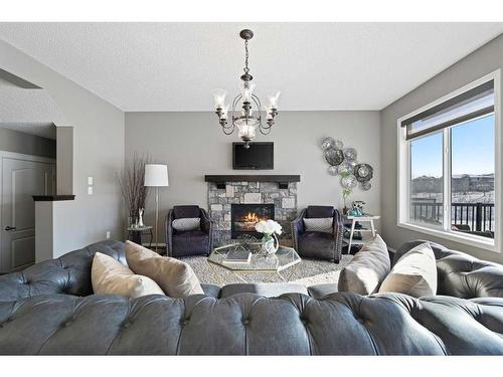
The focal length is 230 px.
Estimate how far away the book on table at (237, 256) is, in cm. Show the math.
Endpoints: (225, 257), (251, 257)
True size: about 26.6 cm
Size in the image = 251 - 225 = 26 px
Distance = focal length * true size / size in the image = 230 * 26.6 / 26 = 235.3 cm
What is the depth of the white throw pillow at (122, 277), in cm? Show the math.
Endpoints: (91, 285), (164, 293)
True size: about 34.8 cm
Size in the image = sqrt((164 - 91)^2 + (293 - 285)^2) = 73 px
Distance = focal length * true size / size in the image = 230 * 34.8 / 73 = 109.6 cm
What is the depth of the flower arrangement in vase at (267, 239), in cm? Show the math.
Endpoints: (268, 219), (268, 255)
True size: about 39.2 cm
Size in the image = 255 - 219 = 36 px
Distance = focal length * true size / size in the image = 230 * 39.2 / 36 = 250.4 cm
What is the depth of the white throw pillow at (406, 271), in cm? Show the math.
Endpoints: (379, 288), (437, 287)
True size: about 27.7 cm
Size in the image = sqrt((437 - 379)^2 + (288 - 287)^2) = 58 px
Distance = focal length * true size / size in the image = 230 * 27.7 / 58 = 109.8 cm
